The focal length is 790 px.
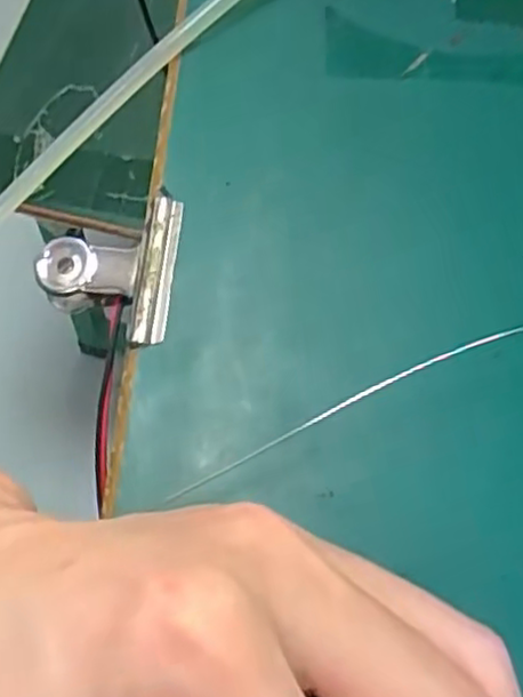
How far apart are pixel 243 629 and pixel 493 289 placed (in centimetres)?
15.5

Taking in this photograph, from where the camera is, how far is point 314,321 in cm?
24.3

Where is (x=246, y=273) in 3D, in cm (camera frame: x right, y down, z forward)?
(-0.5, -2.4, 25.1)

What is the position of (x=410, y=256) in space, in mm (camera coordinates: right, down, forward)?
(47, -29, 256)

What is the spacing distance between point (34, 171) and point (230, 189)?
0.073 m

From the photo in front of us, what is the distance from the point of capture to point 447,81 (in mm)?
283

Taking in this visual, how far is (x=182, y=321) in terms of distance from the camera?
0.790 ft

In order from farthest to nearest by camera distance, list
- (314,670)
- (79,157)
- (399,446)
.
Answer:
(79,157), (399,446), (314,670)

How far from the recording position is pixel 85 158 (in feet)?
2.129

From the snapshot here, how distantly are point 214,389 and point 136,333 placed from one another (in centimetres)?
2.9

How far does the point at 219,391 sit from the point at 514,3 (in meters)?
0.187

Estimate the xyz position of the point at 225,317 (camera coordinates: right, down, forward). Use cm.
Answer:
(-1.1, -1.0, 24.4)

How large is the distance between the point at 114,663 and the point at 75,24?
0.628m

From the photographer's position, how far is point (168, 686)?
0.126 meters

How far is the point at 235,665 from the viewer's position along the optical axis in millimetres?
127

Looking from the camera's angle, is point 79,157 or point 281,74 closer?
point 281,74

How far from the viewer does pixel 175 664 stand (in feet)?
0.414

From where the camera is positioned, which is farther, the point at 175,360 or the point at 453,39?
the point at 453,39

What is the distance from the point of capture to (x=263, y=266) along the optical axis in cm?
25.2

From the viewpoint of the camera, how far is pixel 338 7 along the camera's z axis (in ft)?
0.963

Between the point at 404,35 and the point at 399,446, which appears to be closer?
the point at 399,446

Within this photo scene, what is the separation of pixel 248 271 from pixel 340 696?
0.137 m

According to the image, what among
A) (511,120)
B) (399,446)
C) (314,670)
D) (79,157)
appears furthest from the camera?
(79,157)
